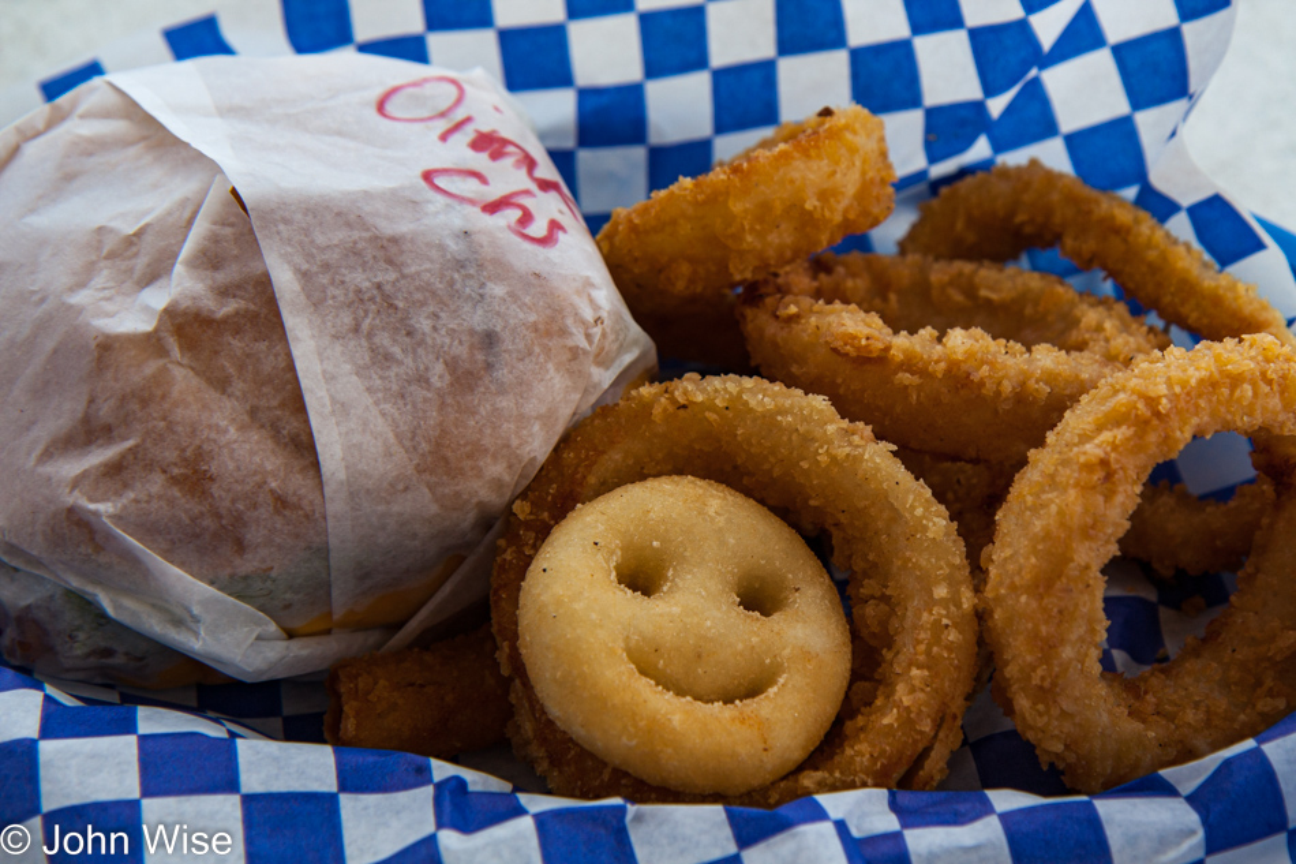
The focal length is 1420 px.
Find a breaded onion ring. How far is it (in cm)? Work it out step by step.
Position in the image: (811, 498)
Opposite edges: (553, 453), (970, 674)
Size in the image = sqrt((970 - 553)^2 + (674 - 453)^2) = 472 px
Actual size ≈ 7.2 cm
Depth = focal length * actual size / size in the image = 1420 * 7.2 / 472 = 21.7 cm
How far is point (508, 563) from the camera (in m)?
0.219
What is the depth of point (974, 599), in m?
0.207
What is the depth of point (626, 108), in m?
0.291
